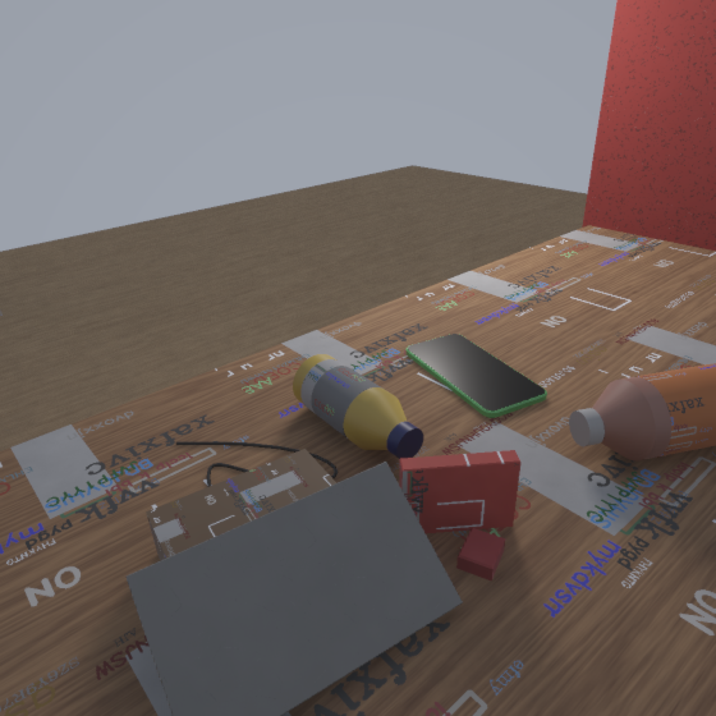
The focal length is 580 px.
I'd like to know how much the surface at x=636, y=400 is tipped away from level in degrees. Around 43°.
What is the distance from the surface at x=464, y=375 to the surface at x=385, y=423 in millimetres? Around 163 mm.
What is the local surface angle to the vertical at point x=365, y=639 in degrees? Around 55°.
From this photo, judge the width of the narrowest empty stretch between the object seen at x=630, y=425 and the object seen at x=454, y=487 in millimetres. Around 87 mm.
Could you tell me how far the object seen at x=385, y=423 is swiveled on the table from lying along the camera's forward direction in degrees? Around 37°.
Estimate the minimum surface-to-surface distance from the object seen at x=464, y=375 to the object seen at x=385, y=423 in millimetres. Around 86 mm.
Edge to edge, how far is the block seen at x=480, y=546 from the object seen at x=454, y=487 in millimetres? Around 9 mm.
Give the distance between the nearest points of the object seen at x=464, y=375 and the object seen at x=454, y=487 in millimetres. Around 128 mm.
